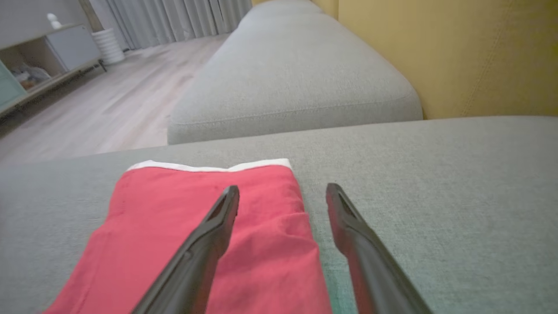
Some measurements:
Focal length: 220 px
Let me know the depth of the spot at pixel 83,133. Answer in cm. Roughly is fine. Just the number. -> 126
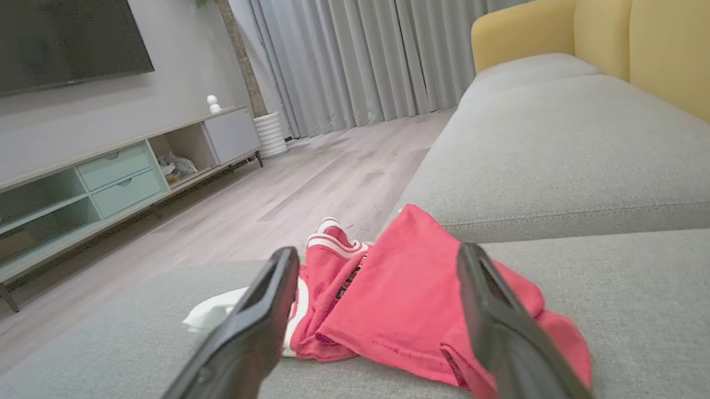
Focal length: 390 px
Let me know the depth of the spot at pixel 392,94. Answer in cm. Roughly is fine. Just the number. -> 369
